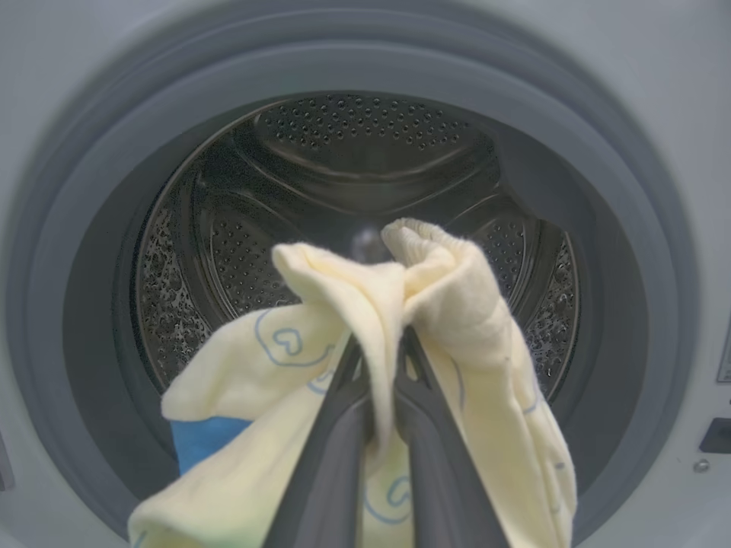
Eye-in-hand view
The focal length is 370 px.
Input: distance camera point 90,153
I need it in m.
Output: 0.14 meters, roughly.
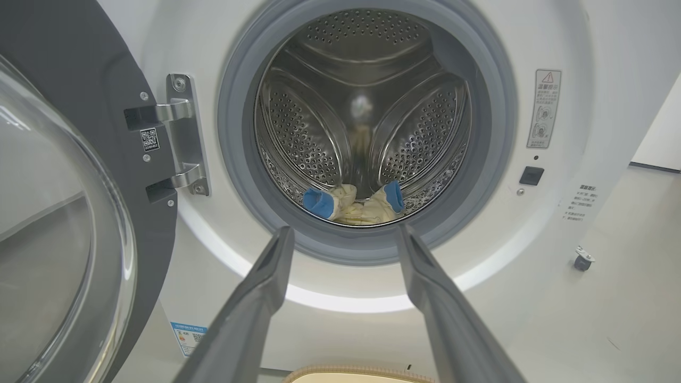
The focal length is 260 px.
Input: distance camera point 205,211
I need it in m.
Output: 0.34 meters, roughly.
